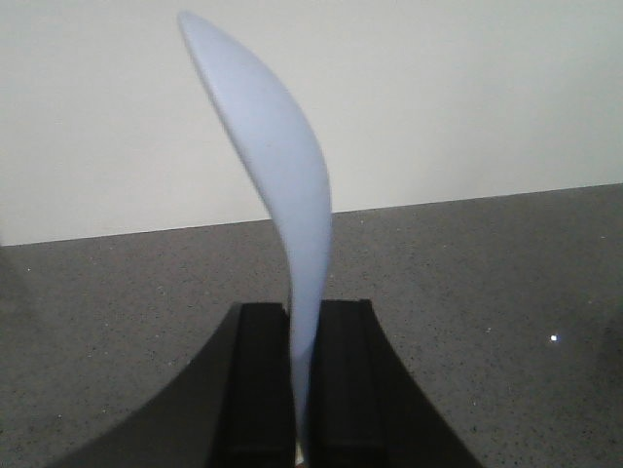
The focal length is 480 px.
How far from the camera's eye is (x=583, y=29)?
24.77 inches

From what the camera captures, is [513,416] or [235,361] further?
[513,416]

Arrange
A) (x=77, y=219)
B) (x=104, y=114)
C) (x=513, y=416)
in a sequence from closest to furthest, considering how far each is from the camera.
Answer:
(x=513, y=416) < (x=104, y=114) < (x=77, y=219)

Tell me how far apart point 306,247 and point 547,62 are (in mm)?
673

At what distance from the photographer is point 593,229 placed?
24.87 inches

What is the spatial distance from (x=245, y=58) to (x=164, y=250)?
1.859 ft

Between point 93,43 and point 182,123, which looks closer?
point 93,43

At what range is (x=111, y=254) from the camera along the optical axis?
2.058 ft

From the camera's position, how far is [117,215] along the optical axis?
2.169ft

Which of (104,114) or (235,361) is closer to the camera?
(235,361)

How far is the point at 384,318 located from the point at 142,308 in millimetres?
261

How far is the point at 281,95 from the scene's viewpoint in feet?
0.318

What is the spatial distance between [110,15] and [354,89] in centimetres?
30.2

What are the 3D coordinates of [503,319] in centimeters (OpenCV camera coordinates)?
(20.6, 10.7, 49.2)

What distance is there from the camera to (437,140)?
673mm

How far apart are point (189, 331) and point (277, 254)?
0.533ft

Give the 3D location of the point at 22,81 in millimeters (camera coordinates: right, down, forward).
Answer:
(-325, -155, 568)

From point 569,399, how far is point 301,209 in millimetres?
415

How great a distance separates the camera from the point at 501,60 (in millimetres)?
633

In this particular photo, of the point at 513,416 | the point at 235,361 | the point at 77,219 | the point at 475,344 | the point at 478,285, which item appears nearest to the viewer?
the point at 235,361

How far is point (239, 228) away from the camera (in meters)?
0.672

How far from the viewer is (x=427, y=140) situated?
67.1cm

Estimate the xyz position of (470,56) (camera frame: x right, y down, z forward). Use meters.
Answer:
(0.220, -0.204, 0.625)
